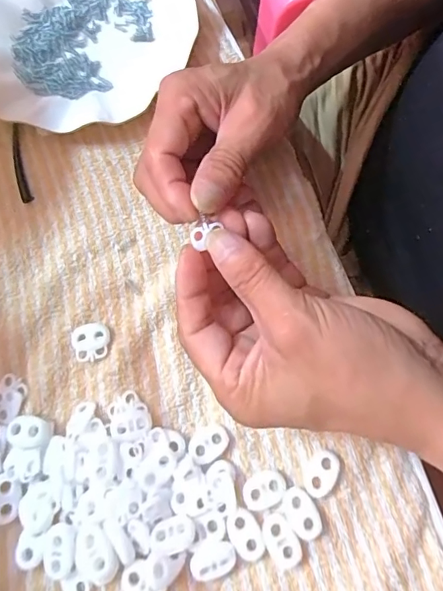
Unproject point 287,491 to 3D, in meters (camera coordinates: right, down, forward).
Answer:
(0.033, 0.094, 0.288)

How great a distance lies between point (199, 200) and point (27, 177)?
158mm

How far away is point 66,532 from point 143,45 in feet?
1.045

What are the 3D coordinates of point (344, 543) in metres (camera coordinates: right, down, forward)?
(0.061, 0.115, 0.287)

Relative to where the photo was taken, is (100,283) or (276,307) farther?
(100,283)

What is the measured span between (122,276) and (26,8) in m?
0.244

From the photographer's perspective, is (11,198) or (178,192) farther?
(11,198)

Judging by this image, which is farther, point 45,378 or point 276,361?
point 45,378

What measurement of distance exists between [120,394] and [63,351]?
43mm

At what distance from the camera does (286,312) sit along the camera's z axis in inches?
8.73

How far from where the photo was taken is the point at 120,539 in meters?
0.281

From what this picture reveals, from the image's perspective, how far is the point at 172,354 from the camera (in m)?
0.304

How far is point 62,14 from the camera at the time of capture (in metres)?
0.346

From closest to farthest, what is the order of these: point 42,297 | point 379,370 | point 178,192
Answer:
point 379,370 → point 178,192 → point 42,297

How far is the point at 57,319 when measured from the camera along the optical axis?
12.18 inches

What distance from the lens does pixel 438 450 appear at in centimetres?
22.5

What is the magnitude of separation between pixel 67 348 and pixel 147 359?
0.049 meters

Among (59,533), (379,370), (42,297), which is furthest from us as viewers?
(42,297)

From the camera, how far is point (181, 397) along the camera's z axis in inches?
11.80

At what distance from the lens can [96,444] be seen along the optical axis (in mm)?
285

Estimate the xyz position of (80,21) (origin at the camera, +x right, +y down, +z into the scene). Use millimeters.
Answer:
(-118, -224, 348)

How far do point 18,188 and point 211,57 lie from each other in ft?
0.573

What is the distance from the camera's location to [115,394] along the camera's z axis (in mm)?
299
